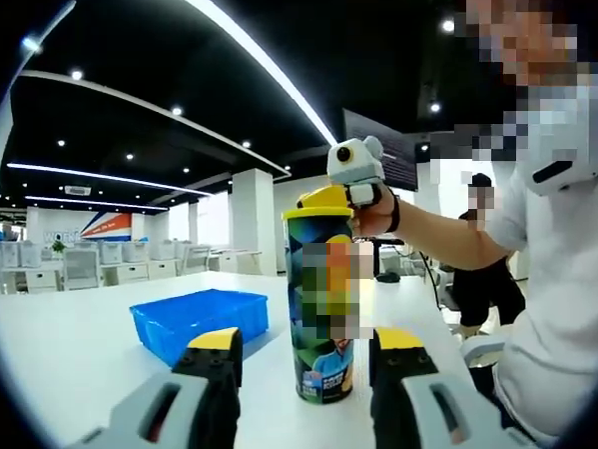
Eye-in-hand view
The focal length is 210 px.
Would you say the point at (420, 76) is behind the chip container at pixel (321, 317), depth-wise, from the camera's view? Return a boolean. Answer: true
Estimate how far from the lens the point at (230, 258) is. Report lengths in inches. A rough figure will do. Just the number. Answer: 123
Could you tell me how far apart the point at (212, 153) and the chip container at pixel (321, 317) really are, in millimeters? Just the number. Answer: 4582
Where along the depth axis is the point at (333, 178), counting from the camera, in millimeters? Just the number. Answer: 307
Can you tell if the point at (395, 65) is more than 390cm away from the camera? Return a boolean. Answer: false
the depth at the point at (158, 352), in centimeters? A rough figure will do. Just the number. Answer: 22
